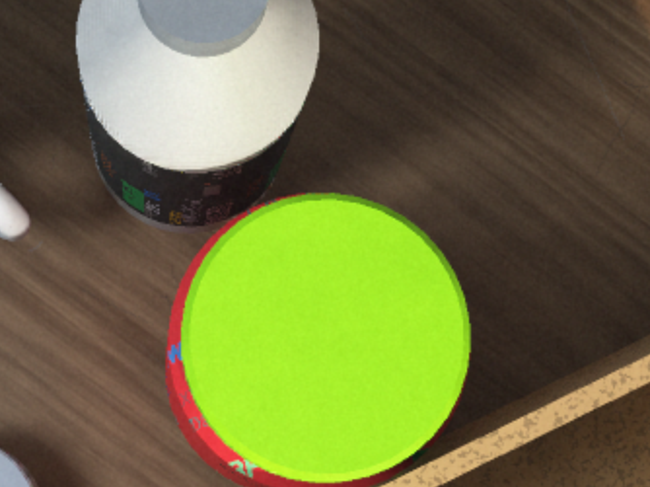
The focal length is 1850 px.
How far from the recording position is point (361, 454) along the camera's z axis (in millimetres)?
457

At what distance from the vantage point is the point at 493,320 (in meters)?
0.593

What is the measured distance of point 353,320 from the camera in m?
0.461

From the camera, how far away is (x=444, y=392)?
46.1cm

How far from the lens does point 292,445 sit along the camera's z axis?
456mm
